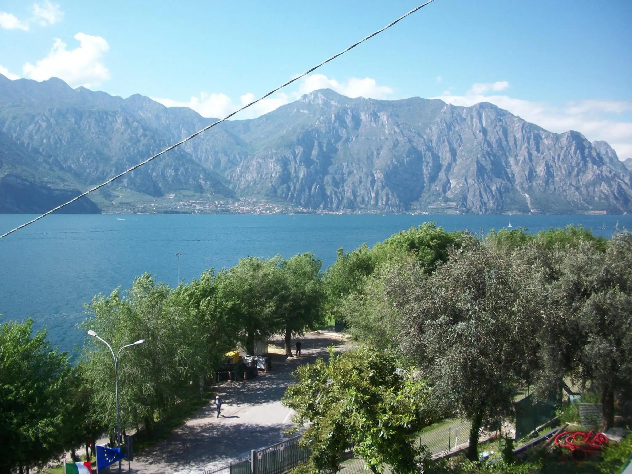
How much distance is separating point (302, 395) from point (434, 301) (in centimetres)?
490

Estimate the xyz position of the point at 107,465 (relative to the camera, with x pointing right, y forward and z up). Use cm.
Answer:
(-737, 1647, -807)

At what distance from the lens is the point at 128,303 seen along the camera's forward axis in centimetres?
2444

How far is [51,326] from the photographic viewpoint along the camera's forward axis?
5472cm

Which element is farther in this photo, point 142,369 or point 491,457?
point 142,369

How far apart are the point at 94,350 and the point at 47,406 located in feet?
18.7

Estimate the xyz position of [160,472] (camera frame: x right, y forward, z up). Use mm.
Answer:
(-6154, 18484, -9342)

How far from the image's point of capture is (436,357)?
1354cm

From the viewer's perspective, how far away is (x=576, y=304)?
16156 mm

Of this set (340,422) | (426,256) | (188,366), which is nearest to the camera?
(340,422)

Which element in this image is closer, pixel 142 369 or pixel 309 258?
pixel 142 369

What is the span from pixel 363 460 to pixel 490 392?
542 cm

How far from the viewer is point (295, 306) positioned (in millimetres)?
35875

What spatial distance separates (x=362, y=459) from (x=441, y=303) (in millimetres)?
6174

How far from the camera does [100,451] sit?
54.2 ft

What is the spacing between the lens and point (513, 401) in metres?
14.4

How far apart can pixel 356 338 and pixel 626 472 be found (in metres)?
26.1

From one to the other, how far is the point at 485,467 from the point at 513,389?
316 cm

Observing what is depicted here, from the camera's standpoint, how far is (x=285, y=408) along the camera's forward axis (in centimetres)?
2461

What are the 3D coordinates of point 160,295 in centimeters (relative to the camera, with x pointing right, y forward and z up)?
(-894, 2689, -339)

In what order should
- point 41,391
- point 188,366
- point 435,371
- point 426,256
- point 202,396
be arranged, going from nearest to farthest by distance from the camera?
point 435,371 < point 41,391 < point 188,366 < point 202,396 < point 426,256

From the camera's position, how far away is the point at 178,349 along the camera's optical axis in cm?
2253
